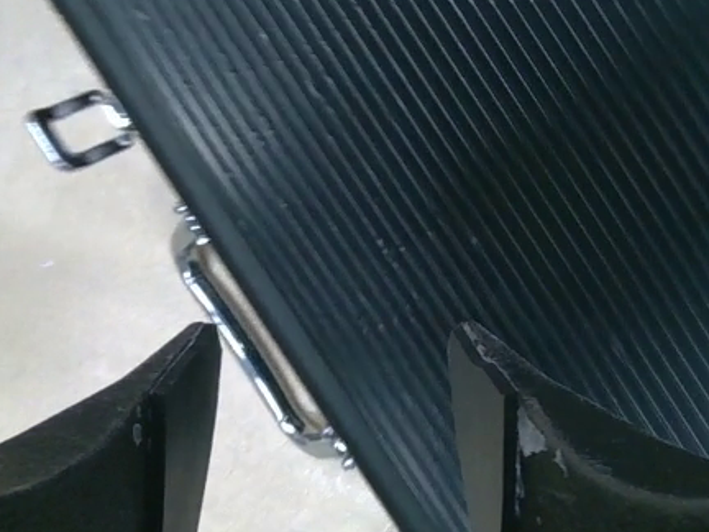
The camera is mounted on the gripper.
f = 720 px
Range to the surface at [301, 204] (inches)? about 9.2 inches
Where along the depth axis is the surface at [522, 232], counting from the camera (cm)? about 22.5 centimeters
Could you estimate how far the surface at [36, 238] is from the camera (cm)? about 31.6 centimeters
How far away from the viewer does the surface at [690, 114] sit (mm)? about 213 millimeters
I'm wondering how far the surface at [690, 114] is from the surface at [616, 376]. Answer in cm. about 8.3 centimeters
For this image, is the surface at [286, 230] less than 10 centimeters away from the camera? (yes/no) no
